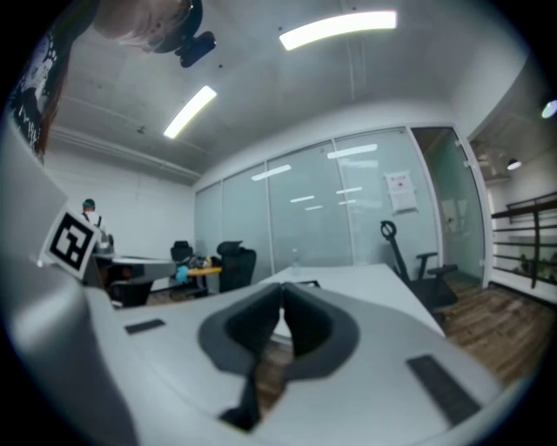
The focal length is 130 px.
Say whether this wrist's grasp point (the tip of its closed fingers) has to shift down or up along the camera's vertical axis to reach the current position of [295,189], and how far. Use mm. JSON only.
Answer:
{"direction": "up", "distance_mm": 484}

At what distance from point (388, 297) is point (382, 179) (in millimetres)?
1375

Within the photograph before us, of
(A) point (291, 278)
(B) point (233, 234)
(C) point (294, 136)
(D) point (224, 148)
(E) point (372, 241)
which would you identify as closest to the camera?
(A) point (291, 278)

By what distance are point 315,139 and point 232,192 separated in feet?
5.550

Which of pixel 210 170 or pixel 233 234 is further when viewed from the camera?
pixel 210 170

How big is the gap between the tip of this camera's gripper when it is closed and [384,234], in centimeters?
136.8

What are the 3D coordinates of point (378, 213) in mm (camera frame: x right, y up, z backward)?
(1102, 73, -1309)

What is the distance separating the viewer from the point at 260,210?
2.024m

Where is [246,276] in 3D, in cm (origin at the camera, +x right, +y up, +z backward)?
(-32.1, -50.9, -110.5)

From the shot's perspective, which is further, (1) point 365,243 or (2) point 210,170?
(2) point 210,170

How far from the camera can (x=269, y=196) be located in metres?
1.978

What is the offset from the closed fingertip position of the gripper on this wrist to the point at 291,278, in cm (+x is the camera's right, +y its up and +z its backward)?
(8.1, -43.5, -93.7)

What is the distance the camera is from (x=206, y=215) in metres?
2.686

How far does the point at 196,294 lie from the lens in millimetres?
1044

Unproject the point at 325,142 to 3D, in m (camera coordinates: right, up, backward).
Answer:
(0.608, 1.108, -1.655)

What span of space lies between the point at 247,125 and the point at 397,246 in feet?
10.428

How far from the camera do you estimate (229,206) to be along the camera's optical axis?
7.732 feet

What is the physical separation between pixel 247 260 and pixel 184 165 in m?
3.609

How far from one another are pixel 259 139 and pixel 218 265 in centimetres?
223.3

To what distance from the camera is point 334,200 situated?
5.076ft

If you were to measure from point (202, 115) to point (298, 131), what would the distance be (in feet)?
6.673

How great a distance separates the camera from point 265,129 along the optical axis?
2163 mm

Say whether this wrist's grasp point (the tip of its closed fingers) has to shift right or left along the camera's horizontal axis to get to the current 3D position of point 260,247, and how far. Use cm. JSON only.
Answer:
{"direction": "left", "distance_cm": 32.3}

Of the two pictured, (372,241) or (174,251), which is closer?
(372,241)

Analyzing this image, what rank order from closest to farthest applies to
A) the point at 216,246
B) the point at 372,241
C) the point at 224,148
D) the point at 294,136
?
the point at 372,241 < the point at 294,136 < the point at 216,246 < the point at 224,148

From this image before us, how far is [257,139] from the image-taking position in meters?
2.235

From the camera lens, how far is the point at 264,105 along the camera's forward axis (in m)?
2.023
